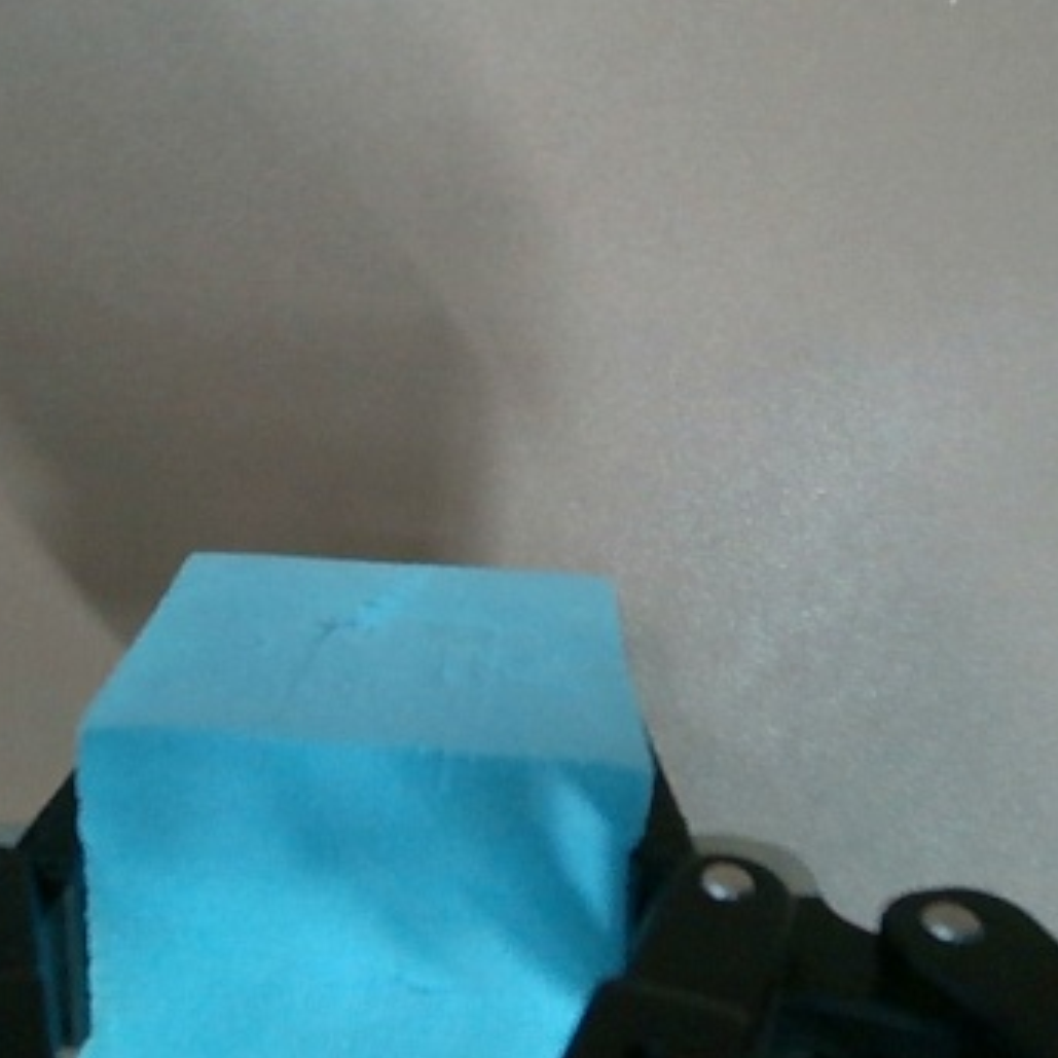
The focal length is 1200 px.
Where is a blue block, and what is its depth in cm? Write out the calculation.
Pixel: (365, 775)
Opposite edges: (81, 818), (643, 818)
Size in the image = 643 − 81 = 562 px
Real size ≈ 5.8 cm
Depth = focal length × real size / size in the image = 1200 × 5.8 / 562 = 12.4 cm
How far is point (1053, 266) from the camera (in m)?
0.21
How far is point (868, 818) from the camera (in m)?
0.23
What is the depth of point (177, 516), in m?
0.22
